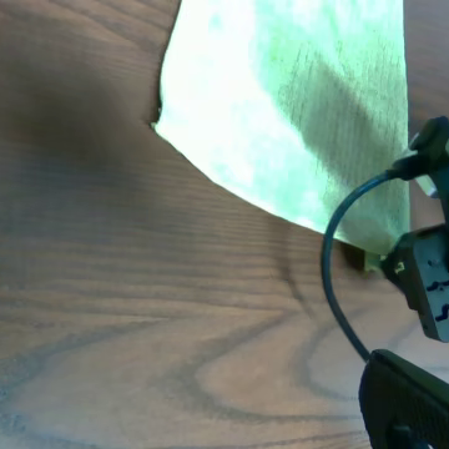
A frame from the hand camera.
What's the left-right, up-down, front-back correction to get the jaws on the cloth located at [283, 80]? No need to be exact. 92 mm right, 33 mm up and 279 mm forward in the gripper frame.
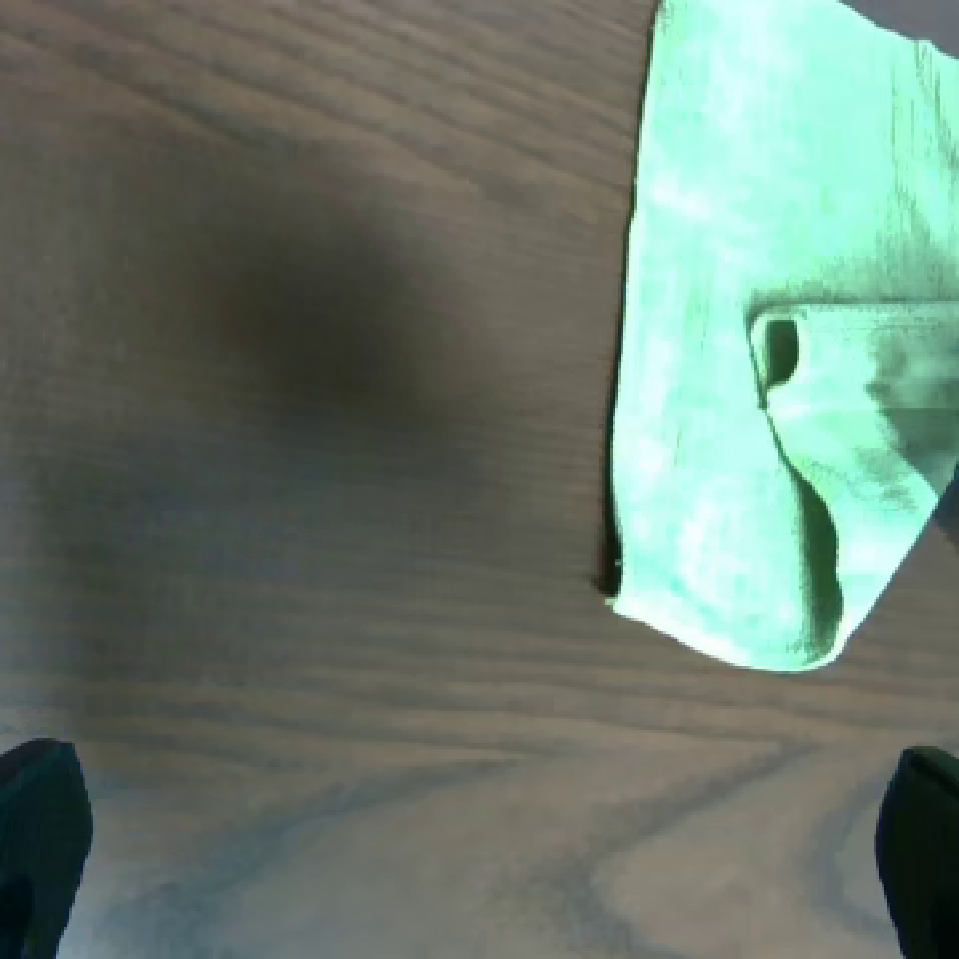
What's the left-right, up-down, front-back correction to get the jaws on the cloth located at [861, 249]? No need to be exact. 158 mm right, 3 mm up and 289 mm forward in the gripper frame.
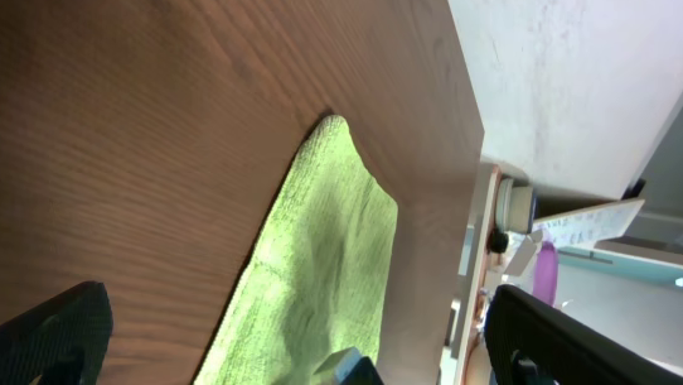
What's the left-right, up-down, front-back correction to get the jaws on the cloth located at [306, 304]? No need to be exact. 12 mm right, 217 mm down and 212 mm forward in the gripper frame.
